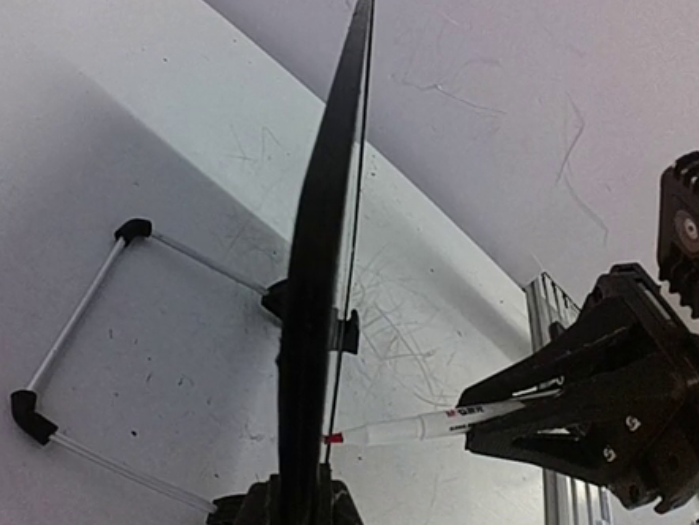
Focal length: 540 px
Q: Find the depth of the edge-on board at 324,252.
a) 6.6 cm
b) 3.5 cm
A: a) 6.6 cm
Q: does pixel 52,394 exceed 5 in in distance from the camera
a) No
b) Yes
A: b) Yes
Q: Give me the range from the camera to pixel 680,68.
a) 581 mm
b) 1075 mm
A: a) 581 mm
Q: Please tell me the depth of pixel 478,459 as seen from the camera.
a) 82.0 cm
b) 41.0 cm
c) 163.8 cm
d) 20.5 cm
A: b) 41.0 cm
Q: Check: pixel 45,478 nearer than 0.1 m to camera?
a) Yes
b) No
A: b) No
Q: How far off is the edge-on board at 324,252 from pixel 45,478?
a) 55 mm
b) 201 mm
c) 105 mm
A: b) 201 mm
